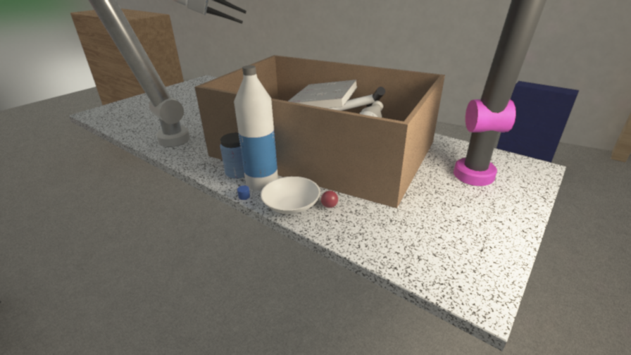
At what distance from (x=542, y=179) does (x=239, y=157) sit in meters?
0.822

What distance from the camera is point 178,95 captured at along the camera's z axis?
1.595 meters

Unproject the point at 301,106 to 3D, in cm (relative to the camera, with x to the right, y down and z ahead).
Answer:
(-3.3, -17.1, 84.9)

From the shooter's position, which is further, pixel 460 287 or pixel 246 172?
pixel 246 172

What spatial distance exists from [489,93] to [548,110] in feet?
6.339

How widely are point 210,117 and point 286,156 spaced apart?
10.22 inches

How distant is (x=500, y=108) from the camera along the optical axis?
0.837 metres

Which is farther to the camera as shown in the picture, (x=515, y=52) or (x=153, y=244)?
(x=153, y=244)

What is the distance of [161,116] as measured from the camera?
1.097 metres

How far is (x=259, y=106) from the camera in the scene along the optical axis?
2.686 feet

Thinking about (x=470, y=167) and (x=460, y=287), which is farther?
(x=470, y=167)

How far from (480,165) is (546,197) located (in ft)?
0.564

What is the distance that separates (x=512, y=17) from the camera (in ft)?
2.367

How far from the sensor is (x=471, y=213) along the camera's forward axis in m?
0.843

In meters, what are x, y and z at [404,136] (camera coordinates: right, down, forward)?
(0.191, -0.087, 0.762)

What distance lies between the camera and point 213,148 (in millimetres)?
1076

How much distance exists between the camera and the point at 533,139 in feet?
8.187

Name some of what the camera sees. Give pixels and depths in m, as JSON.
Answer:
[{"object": "cylinder", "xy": [244, 192], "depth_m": 0.890}, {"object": "bottle", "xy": [255, 131], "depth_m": 0.847}, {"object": "ball", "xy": [329, 198], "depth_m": 0.842}, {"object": "bowl", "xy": [290, 194], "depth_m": 0.912}]
